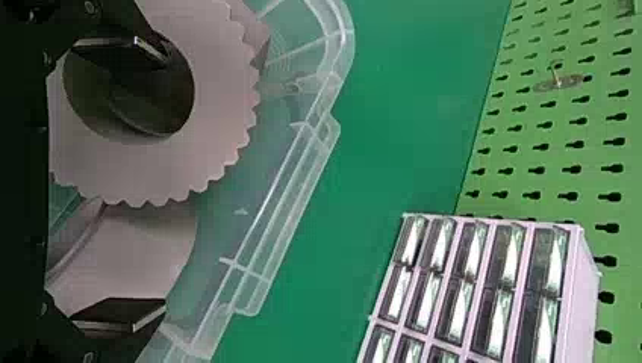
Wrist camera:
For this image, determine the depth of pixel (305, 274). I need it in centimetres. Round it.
38 centimetres or so.
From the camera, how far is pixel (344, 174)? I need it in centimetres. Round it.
It's about 43 centimetres away.
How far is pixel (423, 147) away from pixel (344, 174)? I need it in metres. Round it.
0.19 metres
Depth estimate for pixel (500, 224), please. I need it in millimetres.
403 millimetres from the camera.
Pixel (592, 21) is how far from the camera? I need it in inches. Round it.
The depth is 25 inches.
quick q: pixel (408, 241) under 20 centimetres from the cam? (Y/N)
N
